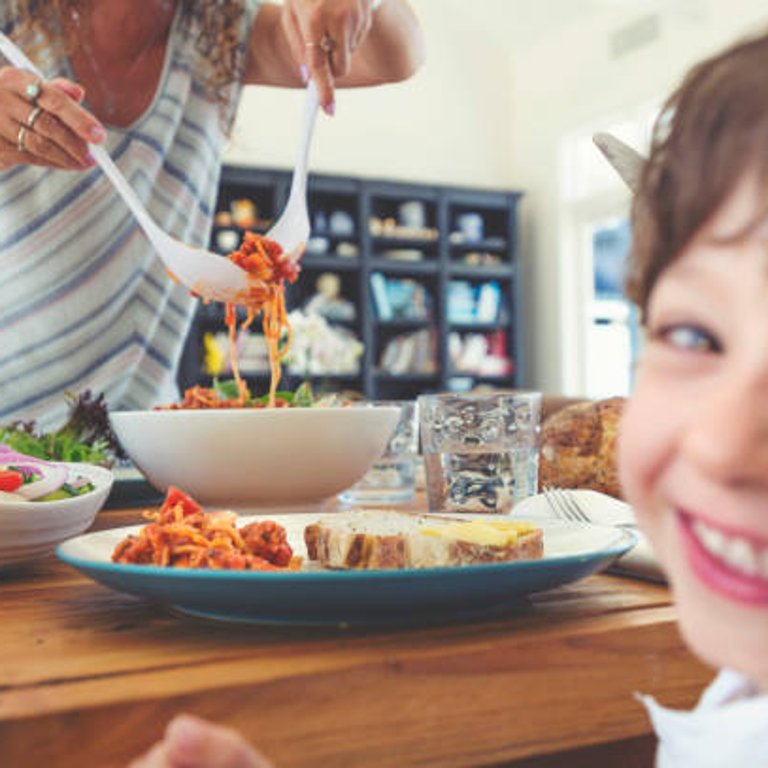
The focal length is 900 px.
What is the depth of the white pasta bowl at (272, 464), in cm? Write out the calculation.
Opposite edges: (109, 422), (401, 417)
Physical span: about 28.0 cm
Span in the image = sqrt((401 - 109)^2 + (422 - 417)^2) = 292 px
Distance = focal length * physical span / span in the image = 900 * 28.0 / 292 = 86.3 cm
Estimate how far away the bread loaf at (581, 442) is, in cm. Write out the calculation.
Opposite edges: (614, 397), (614, 497)
Physical span: about 11.0 cm
Span in the image = 497 - 397 = 100 px
Distance = focal length * physical span / span in the image = 900 * 11.0 / 100 = 99.0 cm
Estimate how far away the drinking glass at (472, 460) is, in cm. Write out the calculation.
Opposite edges: (420, 452), (538, 452)
Physical span: about 12.2 cm
Span in the image = 538 - 420 = 118 px
Distance = focal length * physical span / span in the image = 900 * 12.2 / 118 = 93.1 cm
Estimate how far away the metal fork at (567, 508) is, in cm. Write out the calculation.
Opposite edges: (543, 492), (591, 520)
Physical span: about 4.7 cm
Span in the image = sqrt((591 - 543)^2 + (520 - 492)^2) = 56 px
Distance = focal length * physical span / span in the image = 900 * 4.7 / 56 = 75.5 cm
